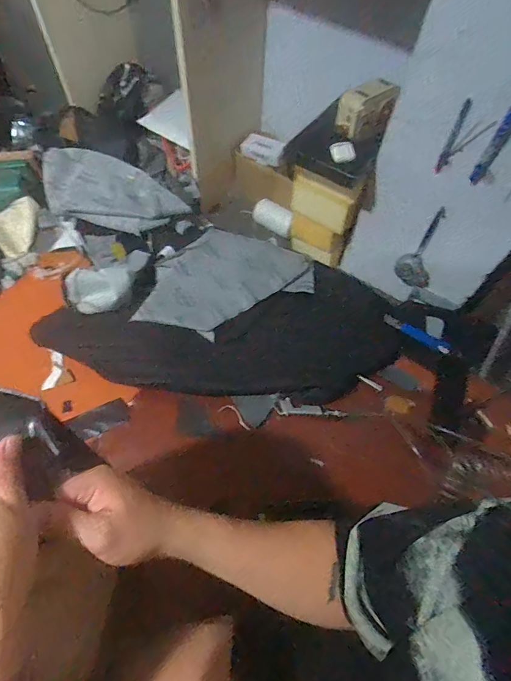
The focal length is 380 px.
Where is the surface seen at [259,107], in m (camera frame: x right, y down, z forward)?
(0.011, -0.675, 1.114)

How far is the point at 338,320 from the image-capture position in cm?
102.1

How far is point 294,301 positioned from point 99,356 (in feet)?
1.632

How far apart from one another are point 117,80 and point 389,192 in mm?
924

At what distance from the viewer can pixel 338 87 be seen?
0.899 m

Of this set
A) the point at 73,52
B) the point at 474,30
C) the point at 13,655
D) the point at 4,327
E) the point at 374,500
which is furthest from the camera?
the point at 73,52

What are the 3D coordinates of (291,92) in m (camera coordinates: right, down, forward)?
(0.094, -0.653, 1.016)

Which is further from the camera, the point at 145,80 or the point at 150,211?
the point at 145,80

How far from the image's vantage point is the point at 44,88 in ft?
3.818

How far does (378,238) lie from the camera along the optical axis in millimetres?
937

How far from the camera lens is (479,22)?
546mm

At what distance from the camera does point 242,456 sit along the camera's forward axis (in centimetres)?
83.7

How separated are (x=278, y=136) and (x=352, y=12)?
404 mm

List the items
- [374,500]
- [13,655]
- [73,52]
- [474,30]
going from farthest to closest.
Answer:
[73,52] → [374,500] → [474,30] → [13,655]

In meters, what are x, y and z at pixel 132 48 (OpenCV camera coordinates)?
(-0.374, -0.885, 1.165)

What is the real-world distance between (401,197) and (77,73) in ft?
3.321

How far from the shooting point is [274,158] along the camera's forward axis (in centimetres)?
107.5

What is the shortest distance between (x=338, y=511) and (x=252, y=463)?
0.663 feet

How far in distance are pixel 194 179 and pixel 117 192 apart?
0.684 feet

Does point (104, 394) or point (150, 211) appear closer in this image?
point (104, 394)

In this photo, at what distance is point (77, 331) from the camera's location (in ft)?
2.919

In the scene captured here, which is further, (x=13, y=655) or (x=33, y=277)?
(x=33, y=277)

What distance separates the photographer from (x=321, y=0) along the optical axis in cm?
80.4
